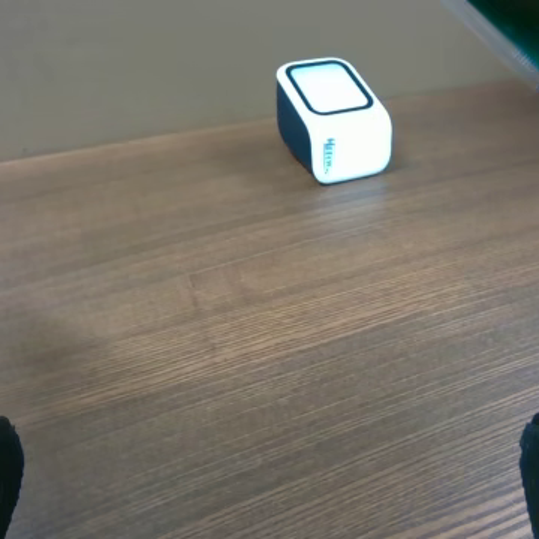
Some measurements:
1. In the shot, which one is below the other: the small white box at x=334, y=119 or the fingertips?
The fingertips.
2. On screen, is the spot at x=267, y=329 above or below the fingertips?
Above.
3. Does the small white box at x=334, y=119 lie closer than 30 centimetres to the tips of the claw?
Nope.
